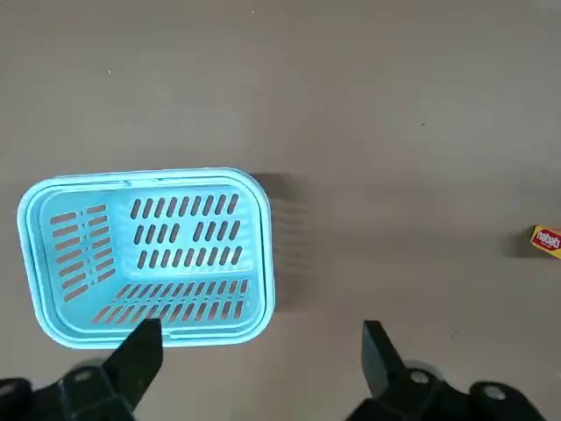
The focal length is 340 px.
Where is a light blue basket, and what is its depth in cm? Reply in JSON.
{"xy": [149, 249], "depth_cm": 61.9}
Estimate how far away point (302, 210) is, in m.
0.604
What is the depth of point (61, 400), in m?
0.088
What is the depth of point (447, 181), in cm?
59.2
